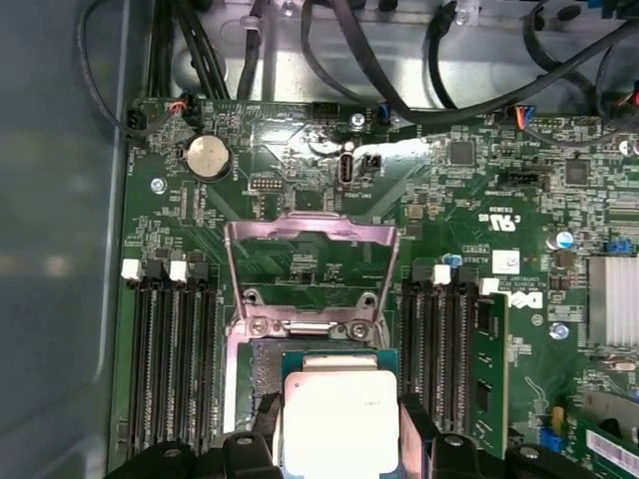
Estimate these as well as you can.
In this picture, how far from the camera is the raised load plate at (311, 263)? About 18.9 centimetres from the camera.
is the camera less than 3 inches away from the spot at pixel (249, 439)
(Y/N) N
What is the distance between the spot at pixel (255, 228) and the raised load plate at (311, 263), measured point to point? approx 5.7 centimetres
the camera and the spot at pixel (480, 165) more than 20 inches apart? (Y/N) N
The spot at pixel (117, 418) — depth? About 18.1 centimetres from the camera.
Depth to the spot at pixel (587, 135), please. Roughly 19.6 centimetres.
